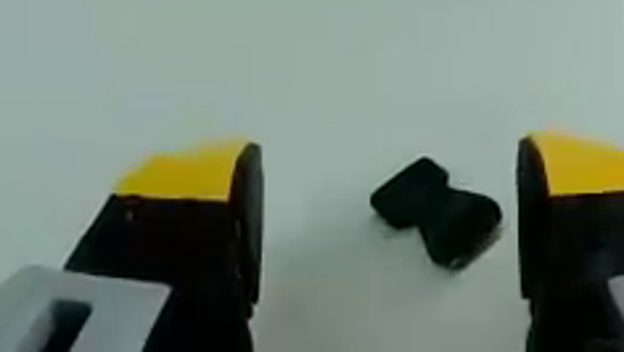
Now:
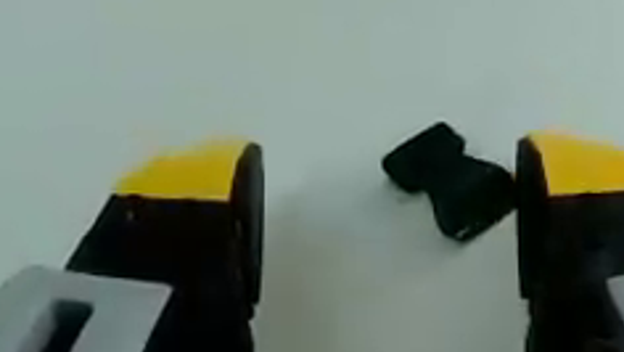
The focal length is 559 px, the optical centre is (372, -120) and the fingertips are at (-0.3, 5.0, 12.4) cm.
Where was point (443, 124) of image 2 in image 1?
[426, 159]
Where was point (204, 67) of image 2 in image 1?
[200, 91]
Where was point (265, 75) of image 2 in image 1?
[260, 102]
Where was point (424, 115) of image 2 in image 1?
[410, 149]
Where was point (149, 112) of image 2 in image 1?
[146, 133]
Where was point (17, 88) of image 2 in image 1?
[15, 108]
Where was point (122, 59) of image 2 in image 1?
[119, 82]
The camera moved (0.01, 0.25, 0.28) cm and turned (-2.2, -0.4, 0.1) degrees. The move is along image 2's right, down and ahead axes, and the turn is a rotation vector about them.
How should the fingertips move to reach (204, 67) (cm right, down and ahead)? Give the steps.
In image 1: (200, 91)
Lens distortion: too large to triangulate
Depth by eye ≈ 17.0 cm
Right of the camera ≈ -5.5 cm
Down from the camera ≈ 6.1 cm
From the fingertips = (right, down, depth) − fingertips = (-5.5, 6.1, 17.0) − (-0.3, 5.0, 12.4) = (-5.2, 1.1, 4.6) cm
Is that point where the fingertips would close? no
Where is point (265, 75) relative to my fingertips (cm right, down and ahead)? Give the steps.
In image 1: (260, 102)
Lens distortion: too large to triangulate
Depth by eye ≈ 16.2 cm
Right of the camera ≈ -3.3 cm
Down from the camera ≈ 6.0 cm
From the fingertips = (right, down, depth) − fingertips = (-3.3, 6.0, 16.2) − (-0.3, 5.0, 12.4) = (-3.0, 1.0, 3.8) cm
Is that point where the fingertips would close? no
